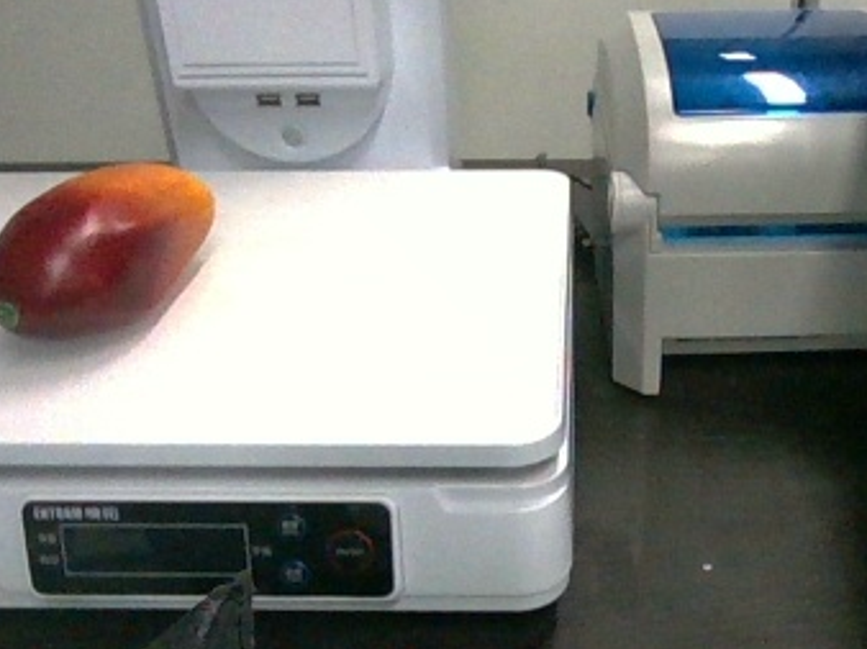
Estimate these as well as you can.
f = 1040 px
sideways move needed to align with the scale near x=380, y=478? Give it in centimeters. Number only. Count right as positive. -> -7.8
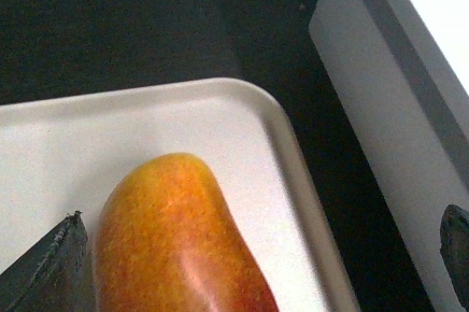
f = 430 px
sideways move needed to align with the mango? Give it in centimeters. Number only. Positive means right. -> -1.9
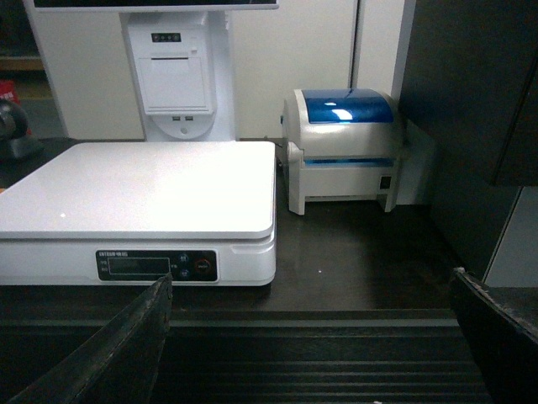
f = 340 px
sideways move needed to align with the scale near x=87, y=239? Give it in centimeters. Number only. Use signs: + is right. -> -21.1
